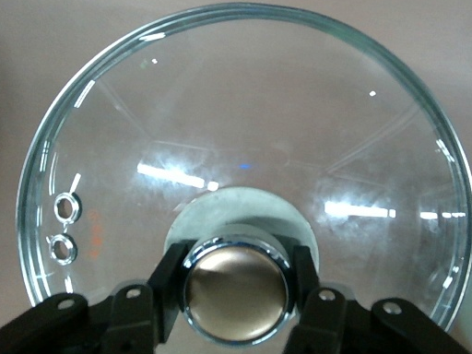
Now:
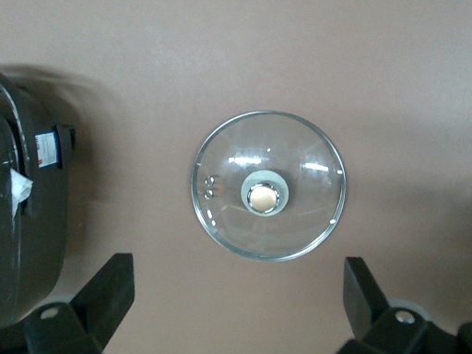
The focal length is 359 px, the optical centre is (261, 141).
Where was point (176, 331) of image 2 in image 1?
hidden
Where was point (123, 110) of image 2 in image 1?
[0, 49]
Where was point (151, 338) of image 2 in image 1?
hidden
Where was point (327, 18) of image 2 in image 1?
out of view
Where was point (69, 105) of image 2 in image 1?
out of view
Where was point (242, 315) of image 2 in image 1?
hidden
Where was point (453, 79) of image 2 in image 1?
[434, 54]
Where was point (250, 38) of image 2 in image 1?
out of view
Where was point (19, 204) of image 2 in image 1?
out of view
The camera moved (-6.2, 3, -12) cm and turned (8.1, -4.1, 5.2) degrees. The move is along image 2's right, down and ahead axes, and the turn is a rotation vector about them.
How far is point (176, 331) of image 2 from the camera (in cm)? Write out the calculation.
Same point in image 1: hidden, so can't triangulate
Depth by eye: about 60.9 cm
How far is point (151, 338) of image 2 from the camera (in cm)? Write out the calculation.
Same point in image 1: hidden, so can't triangulate
Depth by eye: about 61.4 cm
